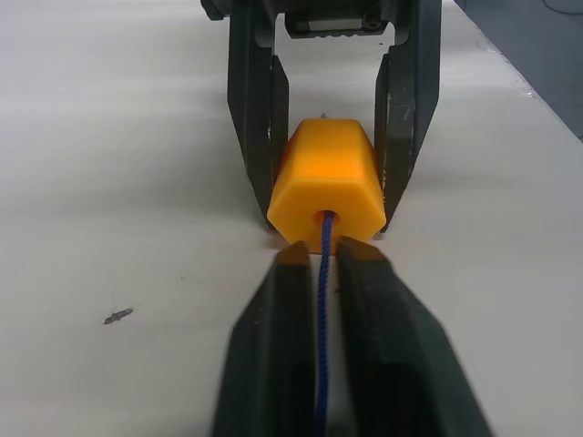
[request] Depth estimate for point (290, 225), please. Tell me briefly.
[reply] Roughly 4.0 inches.
[request] Depth estimate for the orange-yellow block at (326, 177), please. Tell me briefly.
[reply] Roughly 3.6 inches.
[request] Depth estimate for point (141, 320), please. Tell me briefly.
[reply] Roughly 3.8 inches.
[request] Depth estimate for point (250, 67), please. Tell me briefly.
[reply] Roughly 4.0 inches.
[request] Depth estimate for point (387, 20), please. Tell me briefly.
[reply] Roughly 4.5 inches.
[request] Depth estimate for point (327, 179), please. Tell me briefly.
[reply] Roughly 3.6 inches.
[request] Does point (402, 43) fall at a range of less than 2 inches from the camera?
[reply] No.
[request] Estimate the distance from the camera to point (330, 270). Tell me briefly.
[reply] Close to 3.7 inches.
